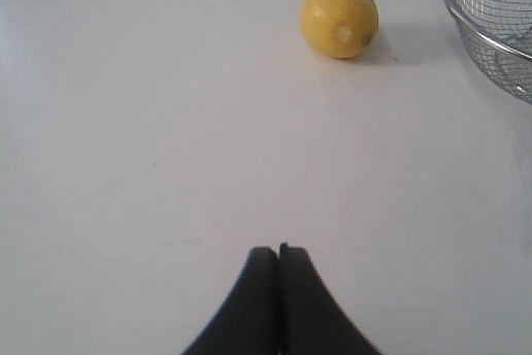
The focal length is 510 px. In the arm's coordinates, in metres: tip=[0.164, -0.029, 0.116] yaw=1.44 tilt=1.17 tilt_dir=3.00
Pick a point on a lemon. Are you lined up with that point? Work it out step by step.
Lemon: pixel (339, 19)
Where the gripper would land if lowered vertically: below the picture
Error right in the picture ~ 0.048 m
Error up in the picture ~ 0.262 m
Picture right, in the arm's axes = (cos(yaw), sin(yaw)) = (cos(1.44), sin(1.44)) = (0.130, 0.991)
Picture up, in the arm's axes = (-sin(yaw), cos(yaw)) = (-0.991, 0.130)
Move = error right * picture right + error up * picture up = 0.048 * (0.130, 0.991) + 0.262 * (-0.991, 0.130) = (-0.253, 0.082) m
New position = tip + move = (0.164, -0.029) + (-0.253, 0.082) = (-0.089, 0.053) m
Length of the move = sqrt((-0.253)**2 + 0.082**2) = 0.266 m
Lined up (within 0.02 m)? 0.266 >= 0.02, so no
